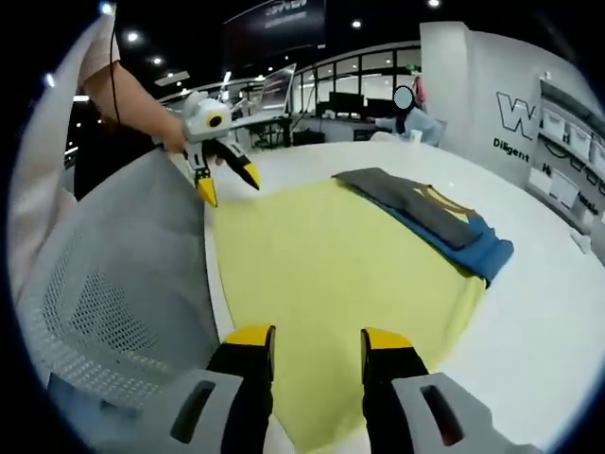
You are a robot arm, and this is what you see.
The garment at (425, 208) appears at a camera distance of 0.298 meters.
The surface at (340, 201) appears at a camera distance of 0.335 meters.
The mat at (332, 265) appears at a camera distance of 0.215 meters.
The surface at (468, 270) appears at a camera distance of 0.190 meters.
